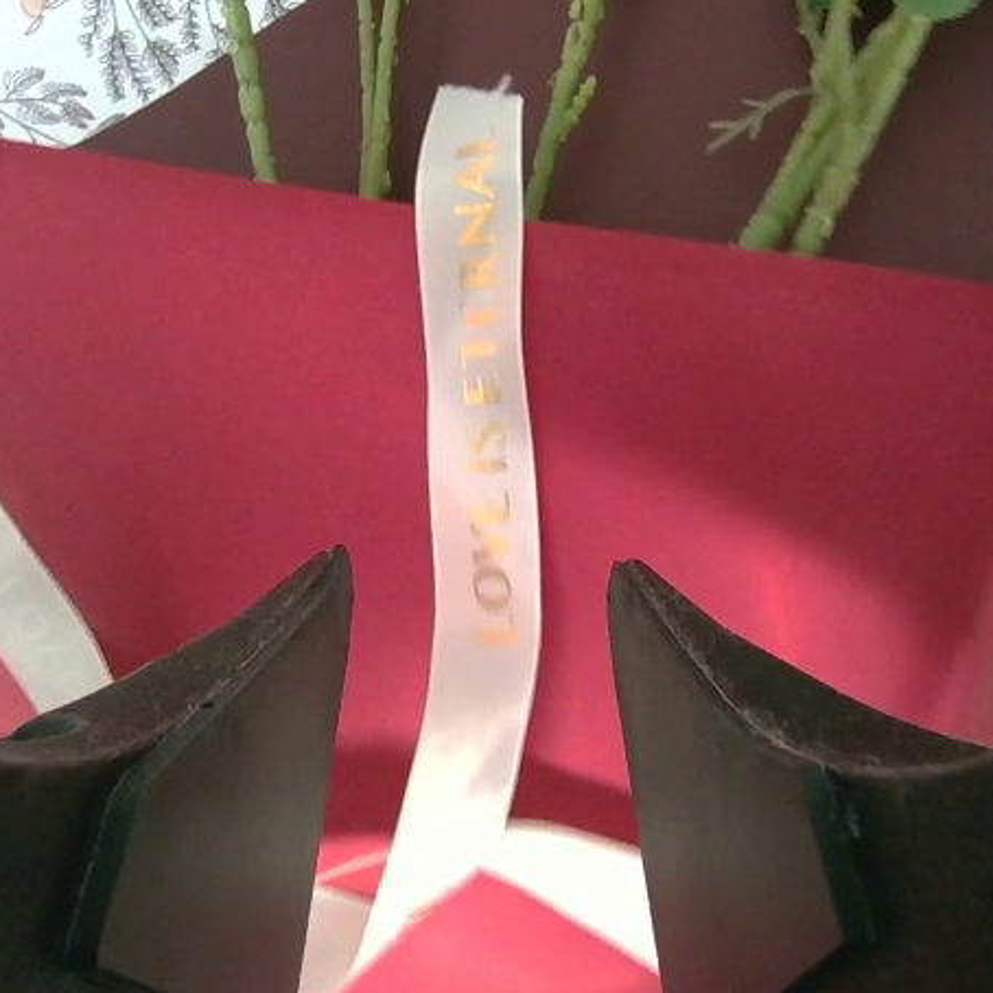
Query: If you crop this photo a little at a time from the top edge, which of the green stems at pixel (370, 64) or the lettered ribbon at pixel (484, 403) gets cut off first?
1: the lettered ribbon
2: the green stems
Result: 2
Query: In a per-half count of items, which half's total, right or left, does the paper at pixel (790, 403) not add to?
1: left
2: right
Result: 1
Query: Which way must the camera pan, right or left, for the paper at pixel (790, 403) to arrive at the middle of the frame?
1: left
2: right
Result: 2
